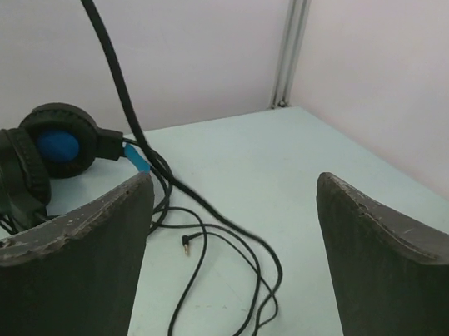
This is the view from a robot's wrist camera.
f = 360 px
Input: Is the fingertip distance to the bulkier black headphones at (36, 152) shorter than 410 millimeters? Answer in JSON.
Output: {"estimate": true}
